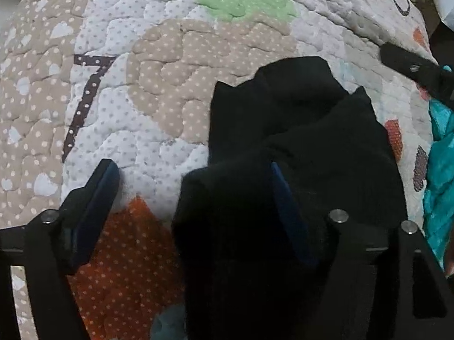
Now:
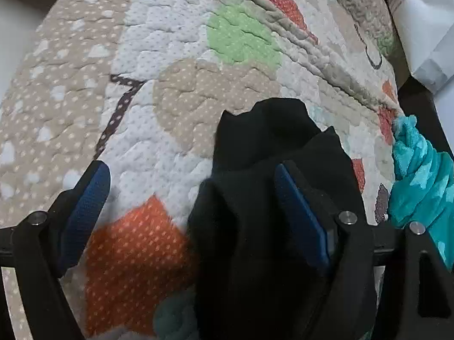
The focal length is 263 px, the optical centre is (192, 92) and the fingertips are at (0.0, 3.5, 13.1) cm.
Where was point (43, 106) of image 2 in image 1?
[10, 103]
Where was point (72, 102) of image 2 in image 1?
[37, 94]
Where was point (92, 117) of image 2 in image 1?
[57, 109]
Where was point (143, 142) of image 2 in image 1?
[118, 133]
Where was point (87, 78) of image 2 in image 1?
[50, 64]
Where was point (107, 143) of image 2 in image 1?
[76, 138]
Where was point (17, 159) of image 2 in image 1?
out of view
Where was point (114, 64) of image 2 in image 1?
[78, 42]
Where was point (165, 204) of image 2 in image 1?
[151, 206]
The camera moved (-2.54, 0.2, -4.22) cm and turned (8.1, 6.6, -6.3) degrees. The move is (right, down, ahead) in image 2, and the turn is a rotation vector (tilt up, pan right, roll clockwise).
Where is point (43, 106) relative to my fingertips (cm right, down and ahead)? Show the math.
In image 1: (10, 103)
Lens distortion: too large to triangulate
Depth ~ 16.3 cm
Right of the camera ~ -10.4 cm
Down from the camera ~ 1.0 cm
From the fingertips = (right, down, depth) - fingertips = (-10.4, 1.0, 16.3) - (0.0, 3.5, 13.1) = (-10.4, -2.5, 3.2) cm
If I closed now, would that point be between the fingertips? no
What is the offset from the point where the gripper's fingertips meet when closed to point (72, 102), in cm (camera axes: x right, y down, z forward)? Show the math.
In image 1: (37, 94)
Lens distortion: too large to triangulate
Depth ~ 16.4 cm
Right of the camera ~ -8.1 cm
Down from the camera ~ 0.7 cm
From the fingertips = (right, down, depth) - fingertips = (-8.1, 0.7, 16.4) - (0.0, 3.5, 13.1) = (-8.1, -2.8, 3.3) cm
If I closed now, would that point be between the fingertips? no
